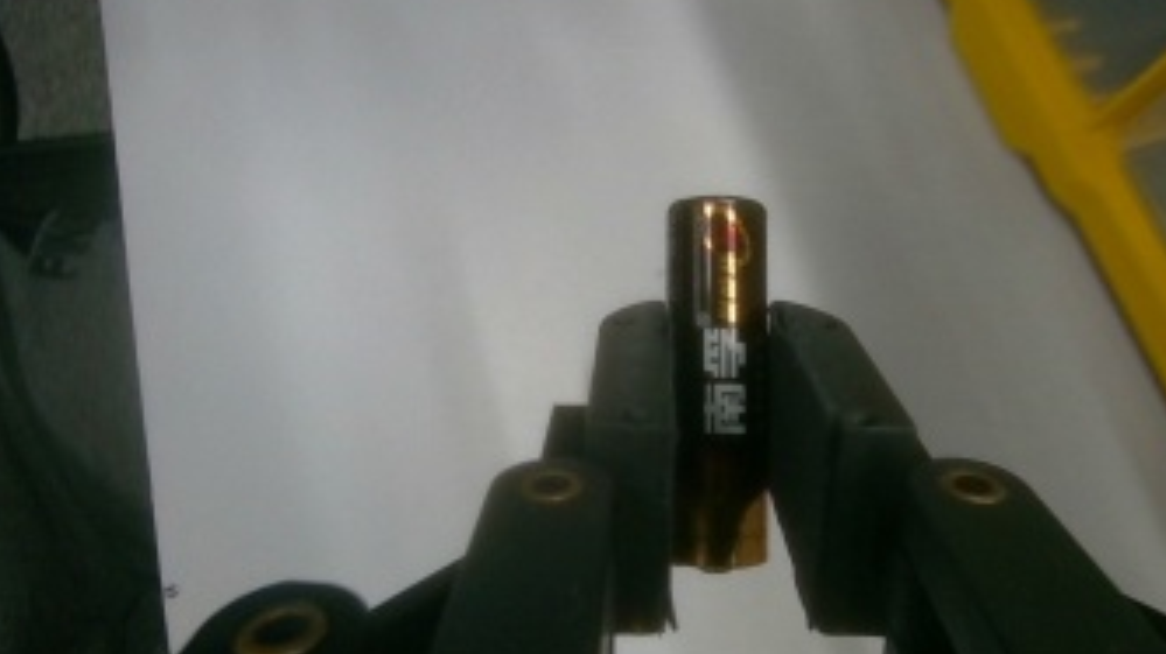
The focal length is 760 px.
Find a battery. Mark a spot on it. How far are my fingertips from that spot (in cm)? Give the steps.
Where the fingertips would meet: at (706, 369), depth ≈ 11.2 cm
Battery: at (716, 225), depth ≈ 9.4 cm
Forward = object depth - fingertip depth = 9.4 - 11.2 = -1.8 cm
Right of the fingertips ≈ 0.0 cm
Down from the fingertips ≈ -1.9 cm
Straight-line distance = √(forward² + right² + down²) = √((-1.8)² + 0.0² + (-1.9)²) = 2.6 cm
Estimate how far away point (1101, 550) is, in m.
0.217
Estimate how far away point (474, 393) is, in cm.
20.8
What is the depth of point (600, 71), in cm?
25.0
